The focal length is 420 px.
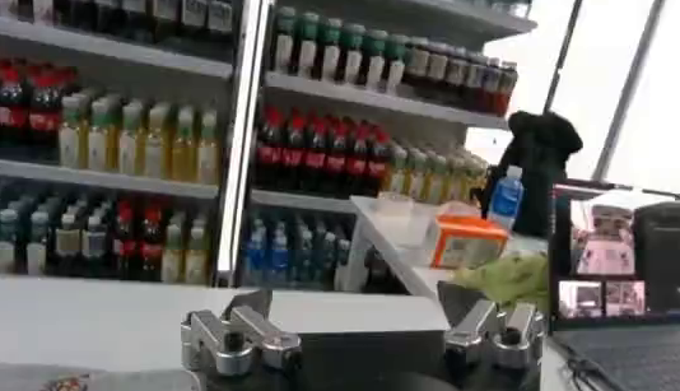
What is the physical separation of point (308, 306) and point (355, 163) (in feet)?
2.751

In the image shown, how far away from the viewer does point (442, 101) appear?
4.796 feet

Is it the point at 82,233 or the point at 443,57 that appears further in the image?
the point at 443,57

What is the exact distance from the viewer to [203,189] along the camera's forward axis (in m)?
1.264

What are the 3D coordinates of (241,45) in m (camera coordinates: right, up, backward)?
(-0.254, 0.385, -1.096)

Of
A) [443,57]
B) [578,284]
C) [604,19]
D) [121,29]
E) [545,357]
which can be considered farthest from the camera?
[604,19]

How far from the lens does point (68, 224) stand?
121.3 cm

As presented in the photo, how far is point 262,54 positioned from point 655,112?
2.189 metres

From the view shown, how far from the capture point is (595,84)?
222.1cm

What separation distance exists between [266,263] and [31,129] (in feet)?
2.466

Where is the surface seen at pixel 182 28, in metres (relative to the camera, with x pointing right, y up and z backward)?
(-0.445, 0.471, -1.208)

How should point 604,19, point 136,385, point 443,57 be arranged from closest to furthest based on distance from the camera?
point 136,385
point 443,57
point 604,19

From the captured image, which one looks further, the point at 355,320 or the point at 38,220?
the point at 38,220

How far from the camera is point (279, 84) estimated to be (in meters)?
1.249

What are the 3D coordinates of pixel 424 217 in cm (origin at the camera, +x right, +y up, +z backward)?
(23.3, -6.0, -115.6)

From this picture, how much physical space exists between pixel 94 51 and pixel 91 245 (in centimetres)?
54.2

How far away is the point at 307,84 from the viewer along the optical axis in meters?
1.275

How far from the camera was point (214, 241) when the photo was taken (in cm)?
130.1

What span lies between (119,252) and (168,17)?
0.694m

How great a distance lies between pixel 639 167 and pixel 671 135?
216 millimetres

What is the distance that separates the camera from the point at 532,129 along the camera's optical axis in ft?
4.025

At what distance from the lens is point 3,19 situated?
1066 millimetres
